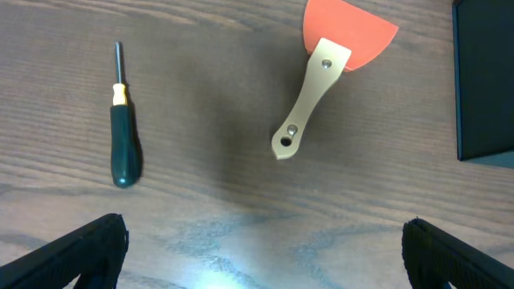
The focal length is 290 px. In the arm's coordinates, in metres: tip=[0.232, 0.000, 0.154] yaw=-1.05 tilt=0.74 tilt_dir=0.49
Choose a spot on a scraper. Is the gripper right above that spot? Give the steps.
Scraper: pixel (347, 35)
Where the gripper would land: (259, 220)
Offset right in the image ≈ 0.087 m
Offset up in the image ≈ 0.183 m
Image right, in the arm's axes = (cos(yaw), sin(yaw)) = (cos(-1.05), sin(-1.05)) = (0.498, -0.867)
Image up, in the arm's axes = (-sin(yaw), cos(yaw)) = (0.867, 0.498)
Move = offset right · image right + offset up · image up = 0.087 · (0.498, -0.867) + 0.183 · (0.867, 0.498) = (0.202, 0.016) m
New position = tip + move = (0.232, 0.000) + (0.202, 0.016) = (0.434, 0.016) m
Distance to move = √(0.202² + 0.016²) = 0.203 m
Lined up (within 0.02 m)? 0.203 ≥ 0.02, so no
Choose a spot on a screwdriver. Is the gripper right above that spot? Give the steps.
Screwdriver: pixel (125, 152)
Where the gripper would land: (259, 220)
Offset right in the image ≈ -0.120 m
Offset up in the image ≈ 0.058 m
Image right, in the arm's axes = (cos(yaw), sin(yaw)) = (cos(-1.05), sin(-1.05)) = (0.498, -0.867)
Image up, in the arm's axes = (-sin(yaw), cos(yaw)) = (0.867, 0.498)
Move = offset right · image right + offset up · image up = -0.120 · (0.498, -0.867) + 0.058 · (0.867, 0.498) = (-0.009, 0.133) m
New position = tip + move = (0.232, 0.000) + (-0.009, 0.133) = (0.223, 0.133) m
Distance to move = √((-0.009)² + 0.133²) = 0.133 m
Lined up (within 0.02 m)? 0.133 ≥ 0.02, so no
